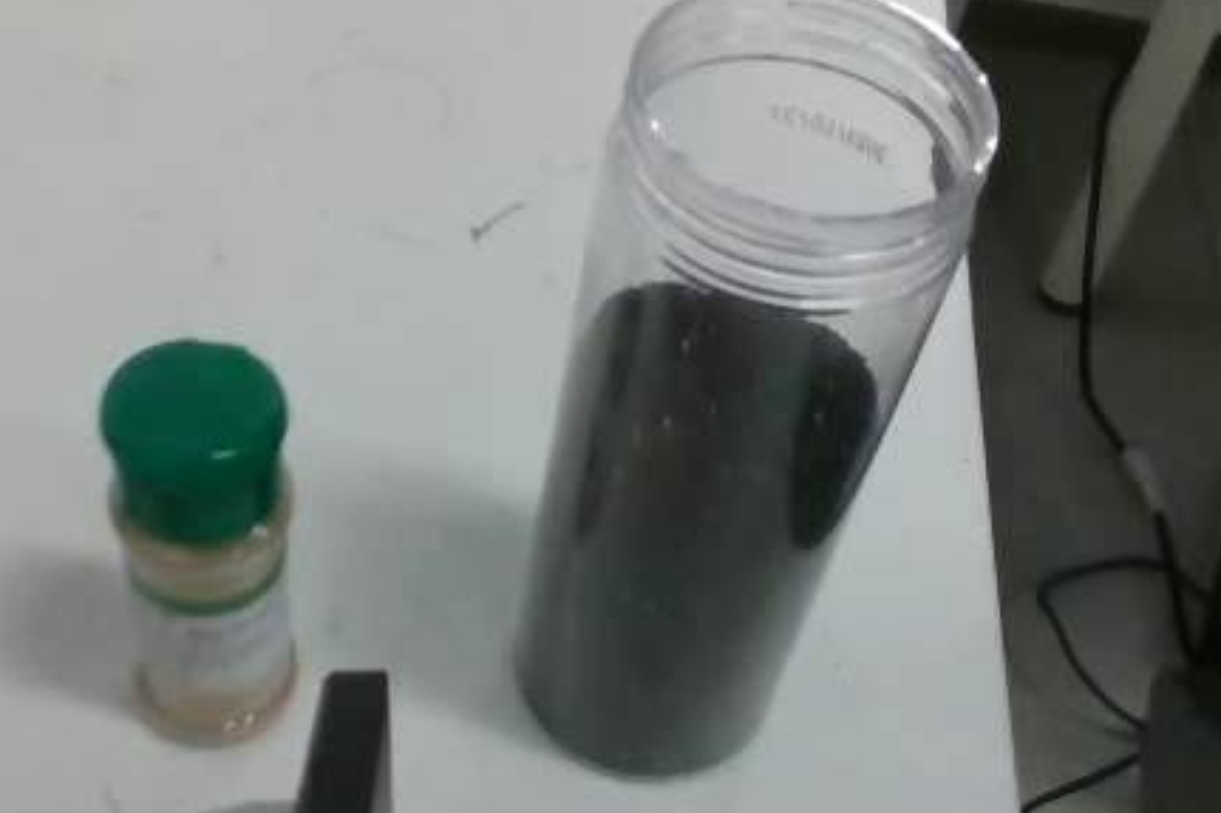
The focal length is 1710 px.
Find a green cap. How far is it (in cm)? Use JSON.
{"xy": [194, 412], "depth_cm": 32.6}
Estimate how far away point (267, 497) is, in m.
0.337
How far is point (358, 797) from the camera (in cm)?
15.4
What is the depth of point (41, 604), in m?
0.417
